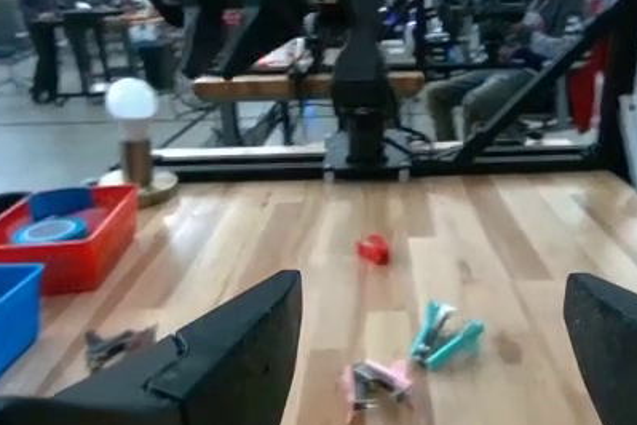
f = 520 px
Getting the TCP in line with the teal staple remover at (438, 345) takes 25 millimetres right and 171 millimetres down.
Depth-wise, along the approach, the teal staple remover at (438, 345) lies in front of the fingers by 239 millimetres.
